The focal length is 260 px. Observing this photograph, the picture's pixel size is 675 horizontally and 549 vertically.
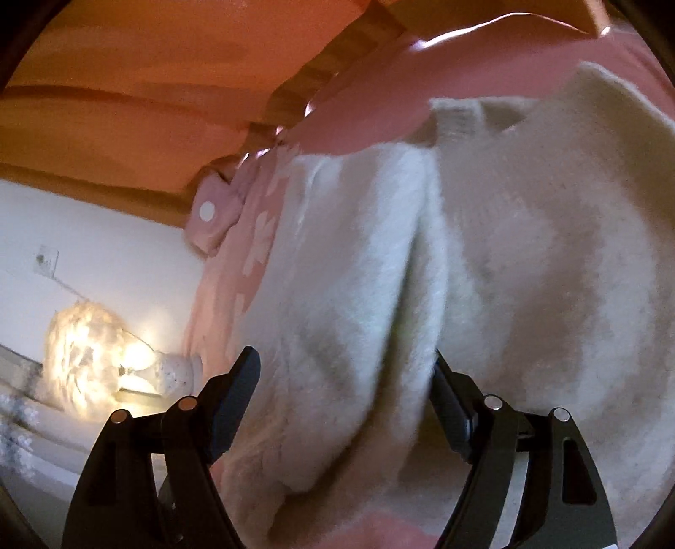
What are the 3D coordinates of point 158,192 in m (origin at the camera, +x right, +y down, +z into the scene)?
(-0.476, -0.238, 0.539)

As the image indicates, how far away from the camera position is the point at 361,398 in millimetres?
122

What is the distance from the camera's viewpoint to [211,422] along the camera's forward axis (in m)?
0.063

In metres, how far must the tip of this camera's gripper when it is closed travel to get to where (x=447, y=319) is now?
0.061

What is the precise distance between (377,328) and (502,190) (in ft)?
0.348

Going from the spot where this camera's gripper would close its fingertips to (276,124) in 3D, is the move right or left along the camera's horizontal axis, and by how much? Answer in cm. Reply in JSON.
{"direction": "left", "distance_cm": 11.1}

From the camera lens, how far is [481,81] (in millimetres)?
141

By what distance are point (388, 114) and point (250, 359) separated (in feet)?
0.846

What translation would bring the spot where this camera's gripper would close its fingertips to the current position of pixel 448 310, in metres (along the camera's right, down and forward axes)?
(0.059, -0.021, 0.002)

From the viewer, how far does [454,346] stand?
124mm

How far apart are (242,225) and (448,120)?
43.5 centimetres

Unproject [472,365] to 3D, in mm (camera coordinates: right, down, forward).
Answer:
(69, 42, 114)

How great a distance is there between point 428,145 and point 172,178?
55.1 cm

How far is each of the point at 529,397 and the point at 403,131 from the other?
0.720 feet

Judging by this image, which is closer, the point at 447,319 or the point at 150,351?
the point at 447,319

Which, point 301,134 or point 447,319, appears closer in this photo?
point 447,319

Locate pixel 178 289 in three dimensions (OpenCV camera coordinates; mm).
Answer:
(-483, 23, 682)

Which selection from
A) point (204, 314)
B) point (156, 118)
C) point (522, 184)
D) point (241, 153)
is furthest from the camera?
point (204, 314)

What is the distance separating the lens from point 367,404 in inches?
4.78

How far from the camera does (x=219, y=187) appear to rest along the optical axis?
0.507m

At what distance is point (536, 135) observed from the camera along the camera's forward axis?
0.102m

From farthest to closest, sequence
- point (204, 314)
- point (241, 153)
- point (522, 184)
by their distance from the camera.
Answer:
point (204, 314), point (241, 153), point (522, 184)

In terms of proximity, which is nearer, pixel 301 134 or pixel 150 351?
pixel 301 134

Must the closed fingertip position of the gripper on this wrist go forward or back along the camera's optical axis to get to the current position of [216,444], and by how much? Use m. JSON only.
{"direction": "back", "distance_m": 0.068}

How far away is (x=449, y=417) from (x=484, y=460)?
0.101ft

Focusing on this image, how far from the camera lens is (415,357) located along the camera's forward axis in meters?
0.108

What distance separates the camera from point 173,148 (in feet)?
1.240
